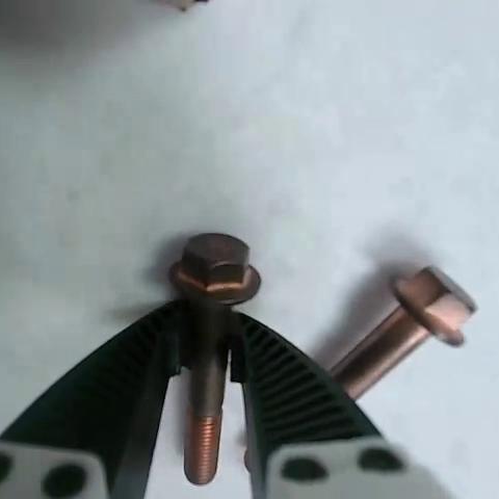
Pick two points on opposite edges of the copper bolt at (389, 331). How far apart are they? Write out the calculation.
Real size ≈ 3.3 cm
Endpoints: (348, 353), (465, 293)
Size in pixels = sqrt((465 - 348)^2 + (353 - 293)^2) = 131 px
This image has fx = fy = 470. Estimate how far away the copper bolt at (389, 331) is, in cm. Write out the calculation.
Depth = focal length * real size / size in pixels = 470 * 3.3 / 131 = 11.8 cm
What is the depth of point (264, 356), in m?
0.107
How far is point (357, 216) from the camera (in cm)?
11.3
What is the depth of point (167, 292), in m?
0.121
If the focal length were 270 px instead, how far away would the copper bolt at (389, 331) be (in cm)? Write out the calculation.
Depth = focal length * real size / size in pixels = 270 * 3.3 / 131 = 6.8 cm
